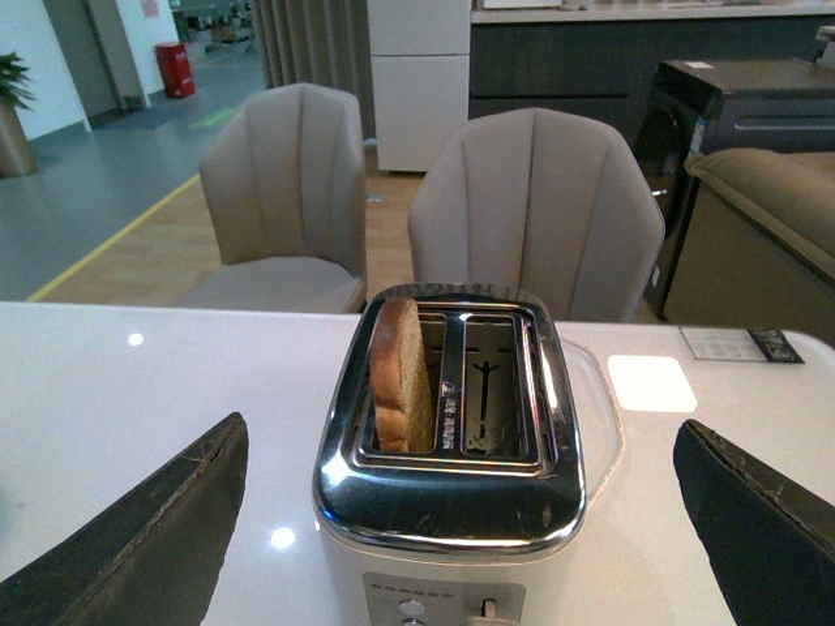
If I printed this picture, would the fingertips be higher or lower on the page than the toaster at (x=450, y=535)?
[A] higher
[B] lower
A
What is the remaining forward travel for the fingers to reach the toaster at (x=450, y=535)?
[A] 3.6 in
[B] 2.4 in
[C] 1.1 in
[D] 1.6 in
A
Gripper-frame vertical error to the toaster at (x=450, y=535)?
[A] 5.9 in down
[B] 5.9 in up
A
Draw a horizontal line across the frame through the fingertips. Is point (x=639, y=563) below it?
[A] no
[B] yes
B
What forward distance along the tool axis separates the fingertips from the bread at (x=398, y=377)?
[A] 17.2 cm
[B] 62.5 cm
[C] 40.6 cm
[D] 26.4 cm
A
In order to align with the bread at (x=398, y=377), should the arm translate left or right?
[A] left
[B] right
A
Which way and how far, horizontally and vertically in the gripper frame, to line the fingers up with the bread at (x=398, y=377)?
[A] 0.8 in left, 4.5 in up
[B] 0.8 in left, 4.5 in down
B
